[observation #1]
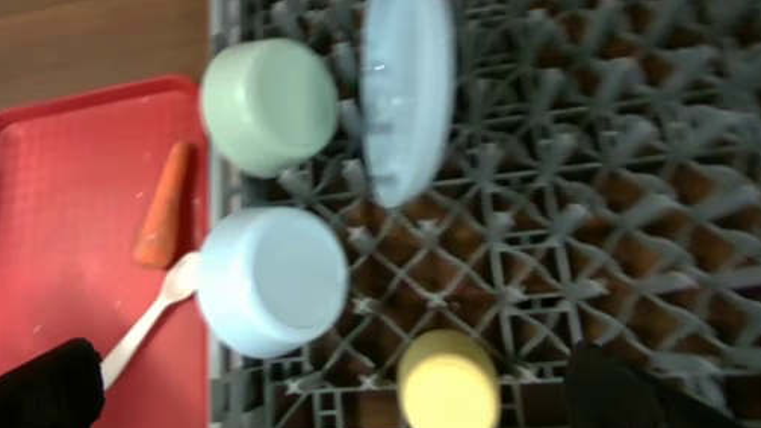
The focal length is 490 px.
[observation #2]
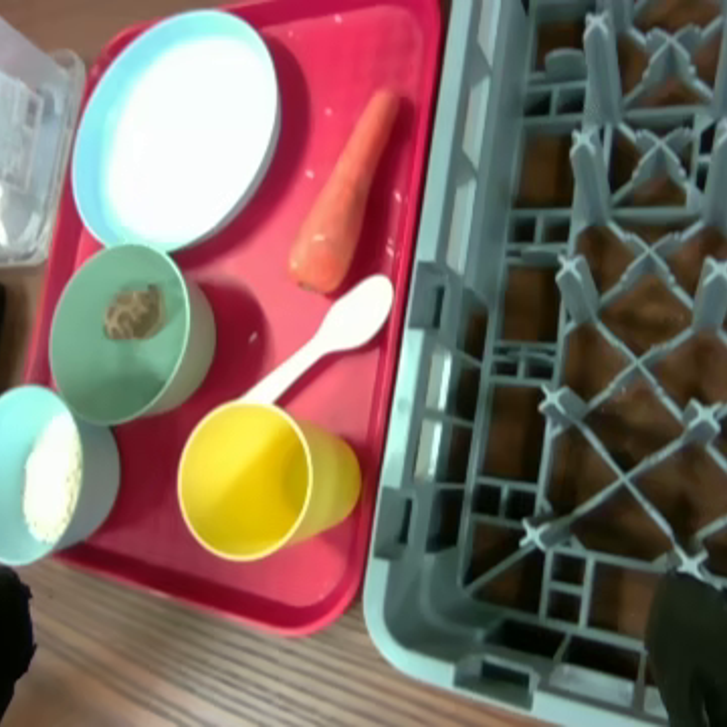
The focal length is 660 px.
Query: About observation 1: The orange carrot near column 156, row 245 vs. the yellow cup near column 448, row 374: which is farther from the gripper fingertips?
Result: The orange carrot.
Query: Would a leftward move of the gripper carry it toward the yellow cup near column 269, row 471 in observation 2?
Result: Yes.
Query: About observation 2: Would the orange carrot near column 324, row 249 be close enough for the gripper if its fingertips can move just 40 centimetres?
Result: Yes.
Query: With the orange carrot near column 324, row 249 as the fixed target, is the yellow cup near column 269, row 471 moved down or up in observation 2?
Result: Up.
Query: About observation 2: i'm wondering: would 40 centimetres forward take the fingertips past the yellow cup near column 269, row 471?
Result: Yes.
